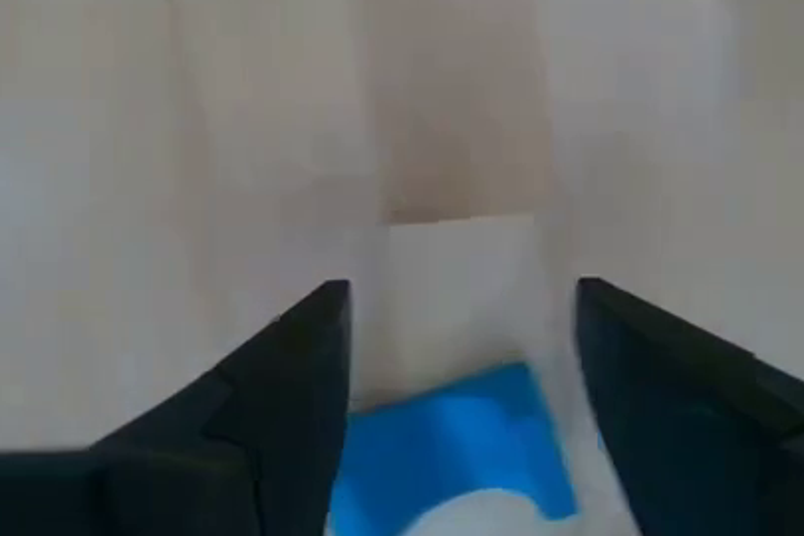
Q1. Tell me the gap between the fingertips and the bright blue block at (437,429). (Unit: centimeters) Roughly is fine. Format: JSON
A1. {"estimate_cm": 9}

